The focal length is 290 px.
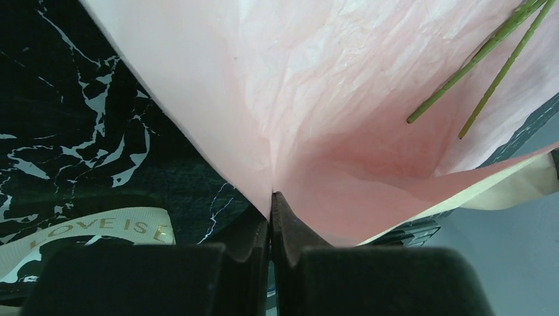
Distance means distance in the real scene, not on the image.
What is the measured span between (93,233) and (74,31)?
9.3 centimetres

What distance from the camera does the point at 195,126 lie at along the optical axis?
0.432 feet

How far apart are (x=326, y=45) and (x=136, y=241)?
142 millimetres

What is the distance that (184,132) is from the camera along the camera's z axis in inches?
5.24

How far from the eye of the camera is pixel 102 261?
32mm

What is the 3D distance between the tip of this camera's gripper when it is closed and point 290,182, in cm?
4.0

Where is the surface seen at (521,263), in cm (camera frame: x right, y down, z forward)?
(56.5, 23.6, 64.4)

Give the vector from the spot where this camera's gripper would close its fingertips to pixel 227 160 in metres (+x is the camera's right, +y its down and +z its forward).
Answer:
(-0.022, -0.018, 0.001)

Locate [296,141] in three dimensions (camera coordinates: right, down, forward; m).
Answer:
(0.013, -0.012, 0.173)

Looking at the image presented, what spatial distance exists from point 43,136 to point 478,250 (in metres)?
0.88

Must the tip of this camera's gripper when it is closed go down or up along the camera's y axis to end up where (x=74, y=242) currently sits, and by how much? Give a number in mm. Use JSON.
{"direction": "down", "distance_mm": 23}

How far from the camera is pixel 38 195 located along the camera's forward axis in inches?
4.56

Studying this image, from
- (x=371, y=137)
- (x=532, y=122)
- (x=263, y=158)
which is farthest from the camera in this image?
(x=532, y=122)

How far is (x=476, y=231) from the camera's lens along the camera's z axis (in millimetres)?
709

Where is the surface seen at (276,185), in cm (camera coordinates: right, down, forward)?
(0.1, 1.5, 17.9)

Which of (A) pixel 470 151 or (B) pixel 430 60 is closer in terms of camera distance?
(B) pixel 430 60

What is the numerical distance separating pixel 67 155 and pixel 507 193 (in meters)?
0.37

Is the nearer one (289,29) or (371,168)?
(289,29)

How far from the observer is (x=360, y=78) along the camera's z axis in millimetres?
170

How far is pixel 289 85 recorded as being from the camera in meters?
0.14

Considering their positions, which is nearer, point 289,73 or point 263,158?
point 289,73

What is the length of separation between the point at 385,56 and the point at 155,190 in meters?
0.15

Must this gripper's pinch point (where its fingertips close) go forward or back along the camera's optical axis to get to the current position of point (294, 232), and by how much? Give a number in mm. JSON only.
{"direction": "back", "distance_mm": 63}

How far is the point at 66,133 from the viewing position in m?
0.11

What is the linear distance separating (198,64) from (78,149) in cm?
5.8

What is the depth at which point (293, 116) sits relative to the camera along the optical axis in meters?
0.16

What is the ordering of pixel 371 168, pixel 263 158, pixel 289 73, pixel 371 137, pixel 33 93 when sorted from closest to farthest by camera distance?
pixel 33 93
pixel 289 73
pixel 263 158
pixel 371 137
pixel 371 168
